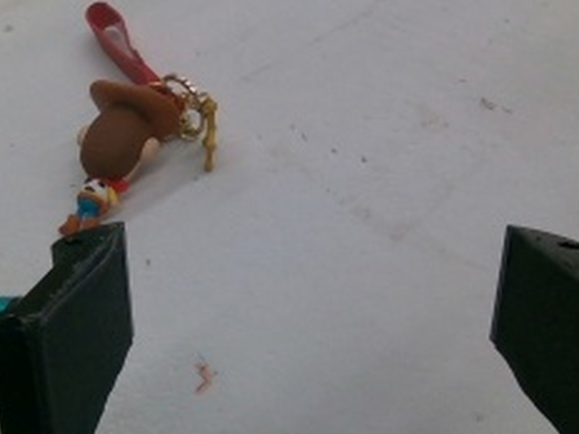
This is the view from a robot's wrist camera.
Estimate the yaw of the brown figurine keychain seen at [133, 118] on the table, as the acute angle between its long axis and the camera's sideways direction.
81 degrees
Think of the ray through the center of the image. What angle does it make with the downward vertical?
42 degrees
